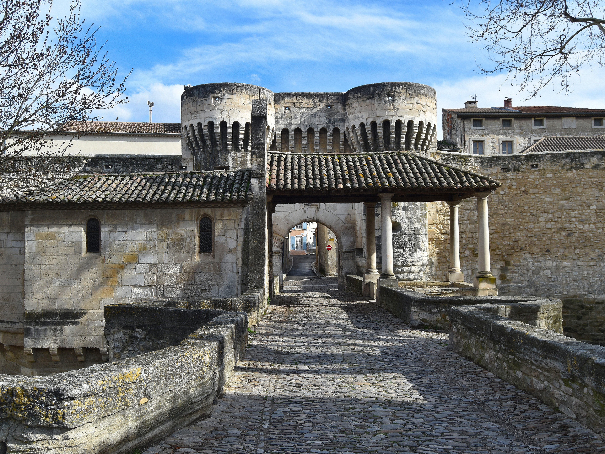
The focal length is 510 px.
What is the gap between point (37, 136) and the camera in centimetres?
1109

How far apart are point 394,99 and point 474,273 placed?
8827 mm

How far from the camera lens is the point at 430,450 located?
4029mm

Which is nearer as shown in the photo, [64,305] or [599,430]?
[599,430]

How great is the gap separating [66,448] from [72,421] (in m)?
0.16

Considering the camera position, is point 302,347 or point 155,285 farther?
point 155,285

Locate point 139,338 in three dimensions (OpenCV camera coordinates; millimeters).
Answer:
(-2813, 1931, 8697)

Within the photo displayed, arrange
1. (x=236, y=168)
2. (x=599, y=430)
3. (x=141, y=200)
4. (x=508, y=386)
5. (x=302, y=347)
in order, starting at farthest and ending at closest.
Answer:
(x=236, y=168), (x=141, y=200), (x=302, y=347), (x=508, y=386), (x=599, y=430)

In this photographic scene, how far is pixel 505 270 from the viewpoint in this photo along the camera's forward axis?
2399 centimetres

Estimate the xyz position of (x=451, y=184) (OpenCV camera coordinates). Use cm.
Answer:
(419, -120, 1433)

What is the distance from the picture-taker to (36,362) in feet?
44.5

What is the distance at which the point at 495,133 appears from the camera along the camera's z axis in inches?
1431

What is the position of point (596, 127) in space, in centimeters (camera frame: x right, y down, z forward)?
(2114, -714, 3682)

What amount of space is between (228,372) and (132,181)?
10.3m

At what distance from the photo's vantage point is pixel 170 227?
14.0m

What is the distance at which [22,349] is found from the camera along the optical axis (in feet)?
45.3

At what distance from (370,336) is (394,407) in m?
4.50

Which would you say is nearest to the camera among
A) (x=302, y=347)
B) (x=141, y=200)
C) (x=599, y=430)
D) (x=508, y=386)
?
(x=599, y=430)

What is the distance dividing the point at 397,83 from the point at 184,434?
21012 mm

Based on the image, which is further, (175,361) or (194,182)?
(194,182)

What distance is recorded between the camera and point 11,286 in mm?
14149

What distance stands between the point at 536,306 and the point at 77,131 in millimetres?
11236

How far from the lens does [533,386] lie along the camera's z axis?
210 inches
